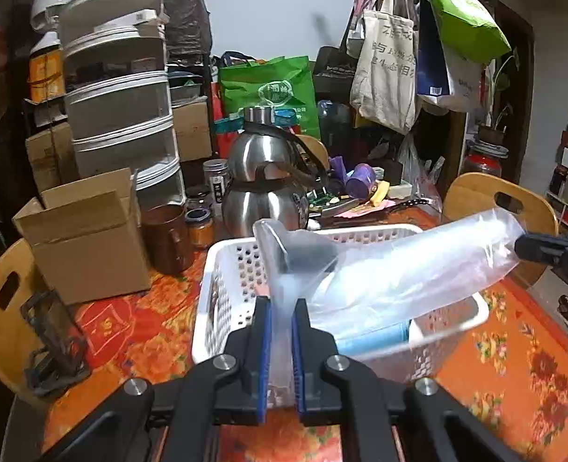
The distance from the surface at (499, 356) to the surface at (120, 237) is 632mm.
The depth at the surface at (120, 237) is 414mm.
From the camera's viewpoint, the closer of the surface at (499, 356) and the surface at (308, 117) is the surface at (499, 356).
Of the pair the surface at (318, 229) and the surface at (375, 313), the one farther out is the surface at (318, 229).
